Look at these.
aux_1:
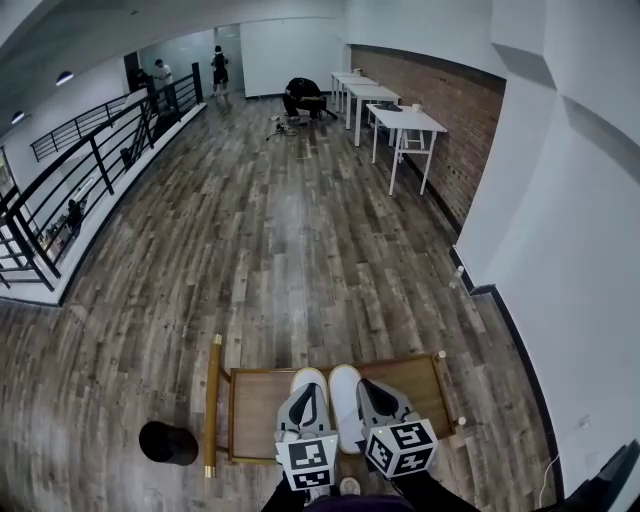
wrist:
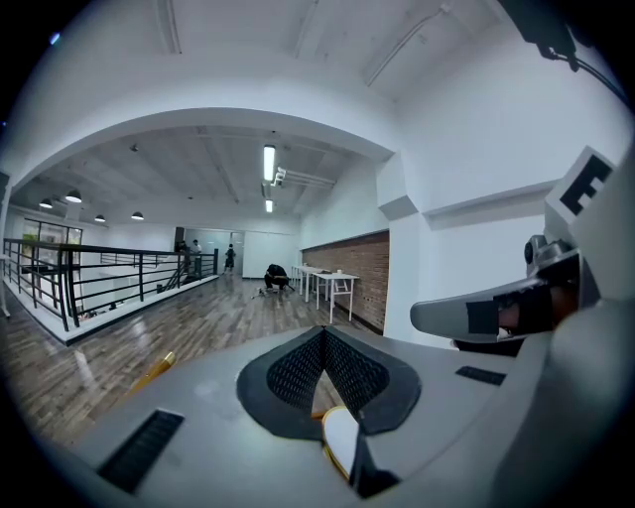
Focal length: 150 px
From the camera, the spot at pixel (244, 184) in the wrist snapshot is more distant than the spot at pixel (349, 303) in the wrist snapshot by one hundred fifty-eight centimetres.
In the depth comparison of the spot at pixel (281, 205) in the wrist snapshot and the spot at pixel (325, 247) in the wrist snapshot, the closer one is the spot at pixel (325, 247) in the wrist snapshot.
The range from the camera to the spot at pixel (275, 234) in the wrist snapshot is five hundred seventy-six centimetres.
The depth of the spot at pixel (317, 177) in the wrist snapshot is three hundred four centimetres.
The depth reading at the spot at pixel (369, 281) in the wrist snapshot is two hundred twenty-one centimetres.
